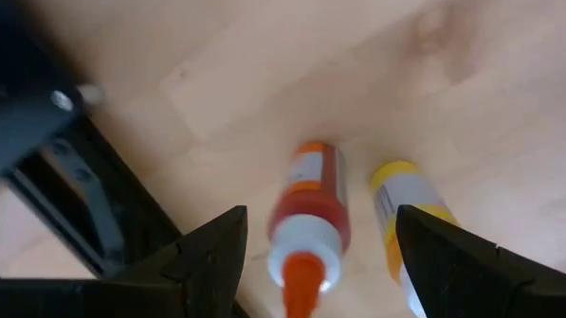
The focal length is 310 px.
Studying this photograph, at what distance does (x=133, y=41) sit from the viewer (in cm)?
18.6

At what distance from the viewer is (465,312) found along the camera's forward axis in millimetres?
66

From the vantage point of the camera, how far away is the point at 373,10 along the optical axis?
0.162 metres

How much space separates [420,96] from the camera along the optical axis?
0.175 metres

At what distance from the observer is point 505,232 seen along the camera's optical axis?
0.198 metres

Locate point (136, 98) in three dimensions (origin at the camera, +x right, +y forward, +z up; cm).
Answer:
(-9.5, 19.9, 3.9)

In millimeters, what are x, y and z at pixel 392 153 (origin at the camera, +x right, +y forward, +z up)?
(68, 190, 3)

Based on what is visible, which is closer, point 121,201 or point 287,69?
point 287,69

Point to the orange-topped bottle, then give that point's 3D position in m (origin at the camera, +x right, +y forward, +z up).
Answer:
[307, 228], at (0.009, 0.110, -0.025)

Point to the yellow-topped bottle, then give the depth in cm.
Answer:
[410,187], 15.9 cm

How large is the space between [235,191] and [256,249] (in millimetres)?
50

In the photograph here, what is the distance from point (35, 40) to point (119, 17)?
0.047 meters

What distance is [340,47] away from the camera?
171mm

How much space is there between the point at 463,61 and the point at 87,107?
0.220 metres

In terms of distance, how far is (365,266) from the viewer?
8.81 inches

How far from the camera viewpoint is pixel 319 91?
182mm

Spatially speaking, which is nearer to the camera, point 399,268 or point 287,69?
point 399,268

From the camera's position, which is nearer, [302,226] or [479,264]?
[479,264]

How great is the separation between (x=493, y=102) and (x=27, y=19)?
0.282 metres
